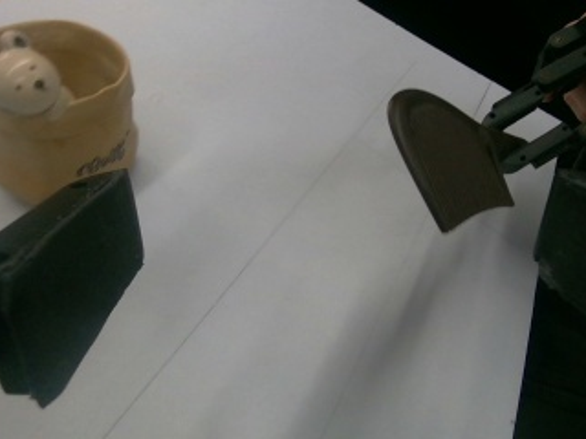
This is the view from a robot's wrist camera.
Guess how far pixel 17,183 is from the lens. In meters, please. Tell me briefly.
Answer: Pixel 17,183 is at a depth of 0.228 meters.
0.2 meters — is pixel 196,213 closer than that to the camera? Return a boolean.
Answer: false
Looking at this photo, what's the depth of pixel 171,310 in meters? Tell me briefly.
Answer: The range from the camera to pixel 171,310 is 0.234 meters.
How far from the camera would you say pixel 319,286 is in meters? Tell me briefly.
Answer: The camera's distance to pixel 319,286 comes out to 0.268 meters.
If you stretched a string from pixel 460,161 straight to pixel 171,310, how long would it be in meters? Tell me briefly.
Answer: Pixel 460,161 and pixel 171,310 are 0.176 meters apart.
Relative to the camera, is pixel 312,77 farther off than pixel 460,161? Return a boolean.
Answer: true
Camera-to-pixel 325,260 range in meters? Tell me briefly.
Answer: The image puts pixel 325,260 at a depth of 0.280 meters.
